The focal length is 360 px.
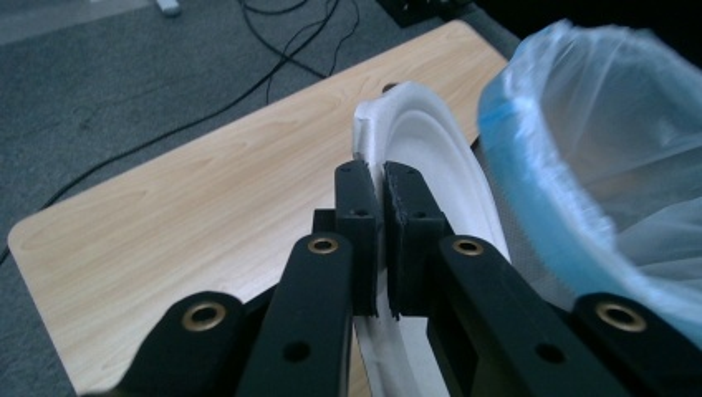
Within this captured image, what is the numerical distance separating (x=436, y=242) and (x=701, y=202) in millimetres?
356

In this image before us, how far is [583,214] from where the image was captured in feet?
0.649

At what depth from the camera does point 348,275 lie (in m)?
0.067

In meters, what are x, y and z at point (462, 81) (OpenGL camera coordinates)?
(0.198, 0.208, -0.636)

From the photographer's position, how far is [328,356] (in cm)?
5.0

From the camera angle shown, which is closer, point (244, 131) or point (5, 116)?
point (244, 131)

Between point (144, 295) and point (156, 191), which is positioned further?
point (156, 191)

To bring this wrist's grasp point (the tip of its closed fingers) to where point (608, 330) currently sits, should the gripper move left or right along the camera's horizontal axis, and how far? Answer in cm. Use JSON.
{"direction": "right", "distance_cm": 3.2}

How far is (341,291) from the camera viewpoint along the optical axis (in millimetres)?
63

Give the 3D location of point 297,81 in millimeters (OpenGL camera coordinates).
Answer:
(-209, 453, -1389)

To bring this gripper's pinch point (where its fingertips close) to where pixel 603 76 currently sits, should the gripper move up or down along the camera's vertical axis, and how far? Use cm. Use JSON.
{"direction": "up", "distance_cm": 11.2}

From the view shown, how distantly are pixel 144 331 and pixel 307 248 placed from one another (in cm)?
40.5

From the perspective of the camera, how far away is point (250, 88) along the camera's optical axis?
1.336m

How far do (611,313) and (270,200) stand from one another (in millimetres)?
445

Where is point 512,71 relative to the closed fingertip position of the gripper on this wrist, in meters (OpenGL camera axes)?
(0.105, 0.093, -0.144)

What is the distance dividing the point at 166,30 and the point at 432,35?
118.4 cm

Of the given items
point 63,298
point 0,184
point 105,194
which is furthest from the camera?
point 0,184

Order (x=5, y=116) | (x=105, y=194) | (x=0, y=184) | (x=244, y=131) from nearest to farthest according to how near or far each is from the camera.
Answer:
(x=105, y=194), (x=244, y=131), (x=0, y=184), (x=5, y=116)

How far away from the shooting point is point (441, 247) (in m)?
0.077

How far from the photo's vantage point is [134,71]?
4.217ft

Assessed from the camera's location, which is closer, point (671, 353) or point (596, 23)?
point (671, 353)

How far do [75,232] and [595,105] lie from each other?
22.89 inches

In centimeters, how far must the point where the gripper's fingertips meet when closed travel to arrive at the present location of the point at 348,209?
2.7

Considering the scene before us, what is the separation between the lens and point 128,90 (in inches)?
49.18

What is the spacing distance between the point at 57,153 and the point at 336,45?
1.068 meters

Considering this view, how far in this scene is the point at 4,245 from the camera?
98.4 centimetres

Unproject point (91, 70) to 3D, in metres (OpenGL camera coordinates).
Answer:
(-0.919, 0.456, -1.263)
